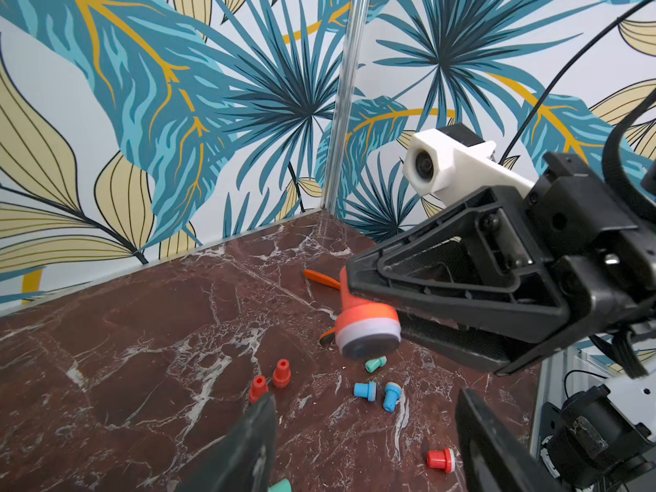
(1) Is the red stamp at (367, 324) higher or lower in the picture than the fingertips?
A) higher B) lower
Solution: A
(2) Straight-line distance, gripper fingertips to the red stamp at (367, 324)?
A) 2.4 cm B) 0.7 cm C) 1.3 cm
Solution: A
